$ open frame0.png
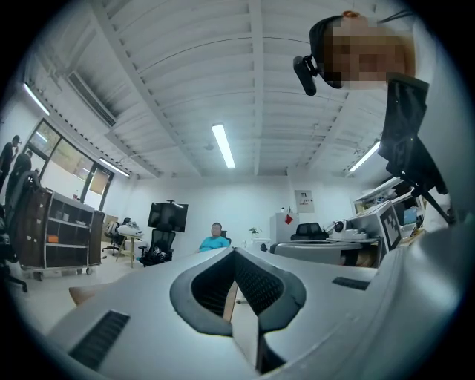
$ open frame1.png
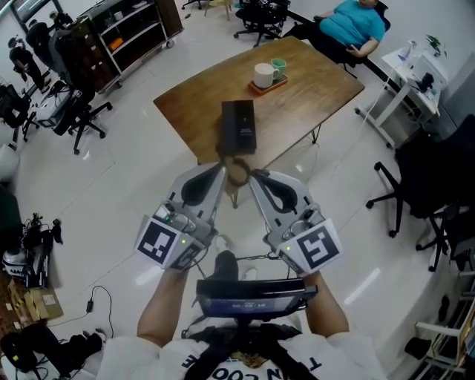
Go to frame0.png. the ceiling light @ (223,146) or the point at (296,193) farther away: point at (296,193)
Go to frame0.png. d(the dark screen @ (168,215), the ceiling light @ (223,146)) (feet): 8.8
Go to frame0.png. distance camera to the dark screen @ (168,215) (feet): 10.1
